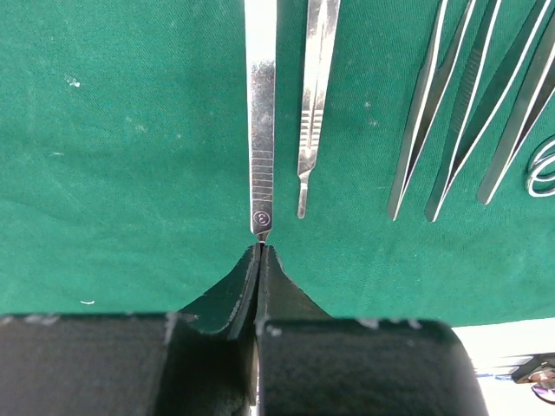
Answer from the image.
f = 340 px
Is the point at <225, 56> more than 4 inches from where the picture was taken?

Yes

Is the point at <333, 74> more than 14 inches from where the picture was taken?

No

Is the point at <178, 124> more than 3 inches from where the picture was taken?

Yes

Is the point at <196, 192> more than 9 inches from where the picture was taken?

No

